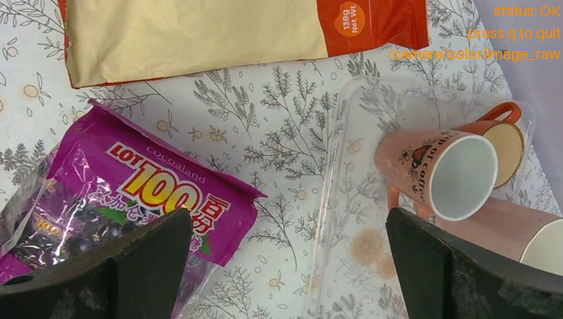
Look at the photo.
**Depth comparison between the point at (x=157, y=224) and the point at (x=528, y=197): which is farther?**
The point at (x=528, y=197).

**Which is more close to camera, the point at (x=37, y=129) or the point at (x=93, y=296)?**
The point at (x=93, y=296).

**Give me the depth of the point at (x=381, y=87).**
Approximately 32.8 cm.

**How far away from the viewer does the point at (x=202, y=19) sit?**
Approximately 25.5 cm.

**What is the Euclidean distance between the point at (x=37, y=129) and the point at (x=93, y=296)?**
Approximately 22.4 cm.

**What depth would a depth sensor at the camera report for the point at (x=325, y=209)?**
Approximately 33.5 cm.

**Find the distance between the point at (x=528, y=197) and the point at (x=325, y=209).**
Approximately 27.5 cm.

